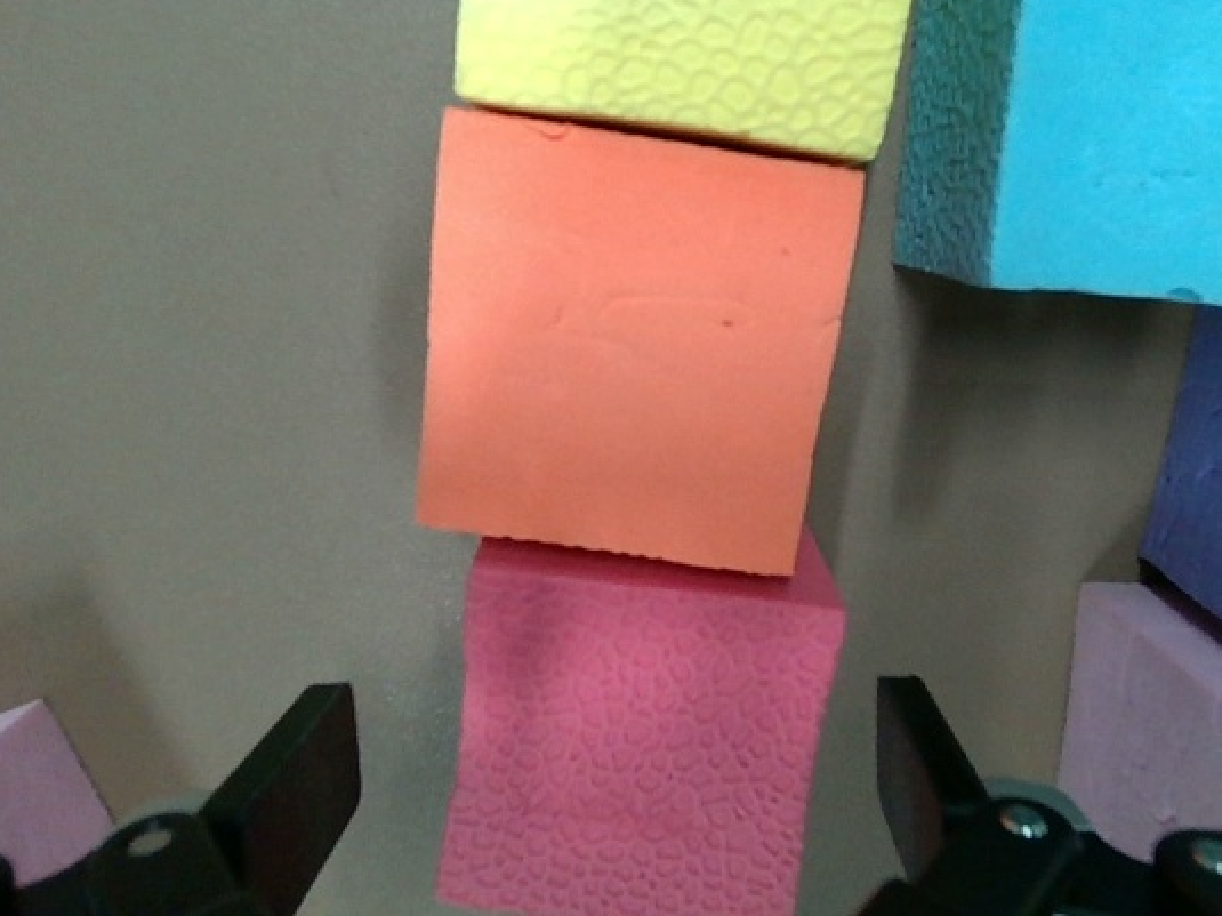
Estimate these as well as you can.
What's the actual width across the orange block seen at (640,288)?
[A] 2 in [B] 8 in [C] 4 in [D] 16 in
A
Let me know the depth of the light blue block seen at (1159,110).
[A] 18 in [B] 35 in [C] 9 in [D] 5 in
D
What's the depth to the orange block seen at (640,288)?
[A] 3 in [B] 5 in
B
